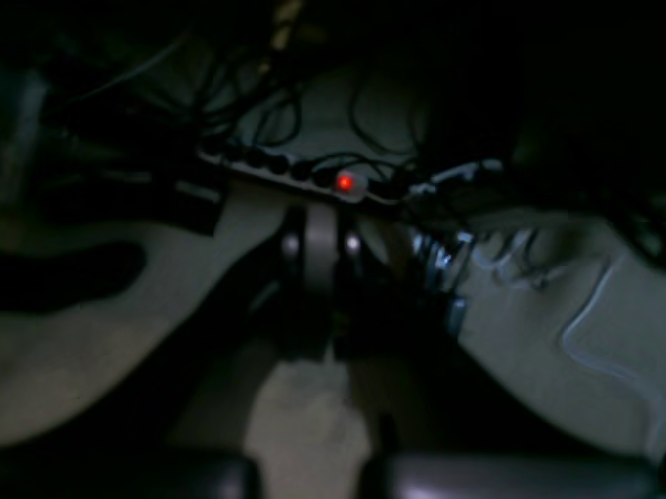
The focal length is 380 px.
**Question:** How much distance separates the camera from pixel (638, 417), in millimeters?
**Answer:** 348 mm

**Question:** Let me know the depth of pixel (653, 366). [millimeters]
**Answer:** 350 mm

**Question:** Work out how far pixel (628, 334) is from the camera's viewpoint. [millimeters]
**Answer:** 349 mm

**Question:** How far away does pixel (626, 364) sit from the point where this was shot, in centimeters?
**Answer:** 34.9 cm

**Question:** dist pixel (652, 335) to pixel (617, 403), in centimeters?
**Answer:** 6.9 cm

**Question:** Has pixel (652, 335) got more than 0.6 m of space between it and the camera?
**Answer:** no

